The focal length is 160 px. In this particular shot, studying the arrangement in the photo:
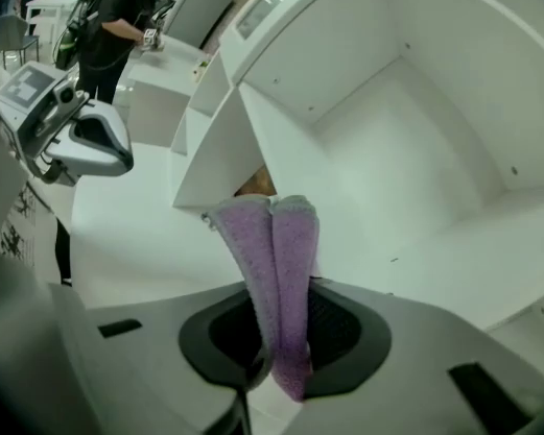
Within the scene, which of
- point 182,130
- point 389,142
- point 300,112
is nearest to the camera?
point 389,142

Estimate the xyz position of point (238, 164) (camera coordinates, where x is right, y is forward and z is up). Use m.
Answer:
(-0.106, 0.469, 0.164)

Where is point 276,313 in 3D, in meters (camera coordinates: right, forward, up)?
(0.002, 0.081, -0.053)

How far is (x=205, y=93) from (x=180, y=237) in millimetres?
518

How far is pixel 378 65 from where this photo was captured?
0.218m

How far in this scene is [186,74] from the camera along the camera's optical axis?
2.961ft

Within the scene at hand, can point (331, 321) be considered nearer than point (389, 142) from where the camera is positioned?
Yes

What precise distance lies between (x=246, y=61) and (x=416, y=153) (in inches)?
14.40

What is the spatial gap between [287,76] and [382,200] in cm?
32.4

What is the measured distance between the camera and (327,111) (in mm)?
345

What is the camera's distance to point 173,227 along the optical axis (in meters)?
0.540

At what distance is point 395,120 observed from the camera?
9.53 inches

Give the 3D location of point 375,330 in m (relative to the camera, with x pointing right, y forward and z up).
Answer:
(0.037, 0.045, -0.043)

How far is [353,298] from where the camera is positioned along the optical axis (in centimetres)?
6.9

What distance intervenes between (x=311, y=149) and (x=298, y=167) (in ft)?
0.352

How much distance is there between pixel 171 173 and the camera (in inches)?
23.51

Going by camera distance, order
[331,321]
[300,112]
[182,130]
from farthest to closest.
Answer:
[182,130] → [300,112] → [331,321]

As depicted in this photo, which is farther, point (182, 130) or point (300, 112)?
point (182, 130)

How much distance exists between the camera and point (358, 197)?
12.85 inches

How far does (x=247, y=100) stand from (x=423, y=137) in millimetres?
346

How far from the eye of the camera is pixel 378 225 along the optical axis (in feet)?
0.976

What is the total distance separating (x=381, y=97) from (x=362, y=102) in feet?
0.156

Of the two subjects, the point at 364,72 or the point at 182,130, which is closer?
the point at 364,72
